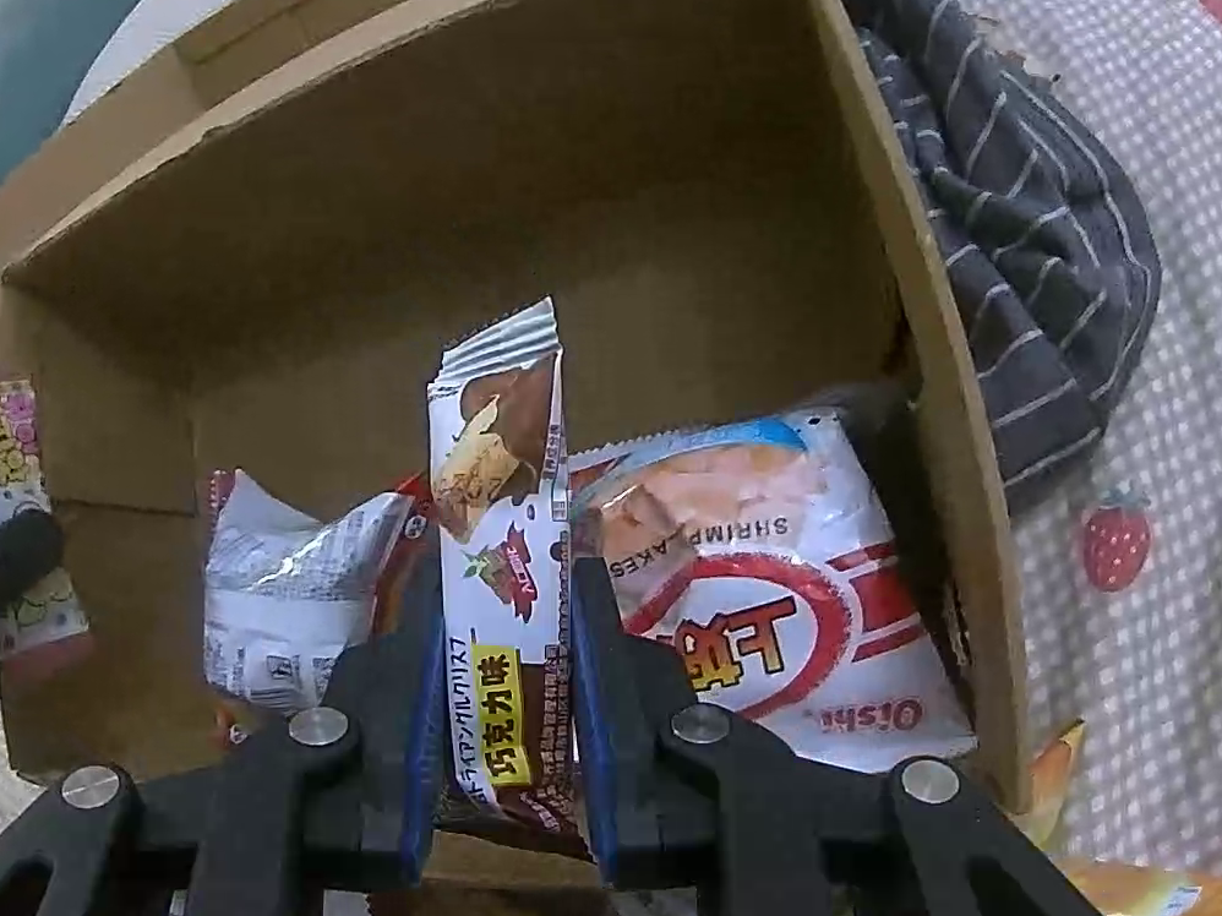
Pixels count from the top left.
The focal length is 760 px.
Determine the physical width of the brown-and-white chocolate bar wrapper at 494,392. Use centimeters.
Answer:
1.7 centimeters.
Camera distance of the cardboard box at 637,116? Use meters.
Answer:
0.198 meters.
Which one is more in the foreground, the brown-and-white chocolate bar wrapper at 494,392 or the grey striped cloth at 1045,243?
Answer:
The brown-and-white chocolate bar wrapper.
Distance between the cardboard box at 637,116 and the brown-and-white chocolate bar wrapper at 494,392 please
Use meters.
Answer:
0.122 meters.
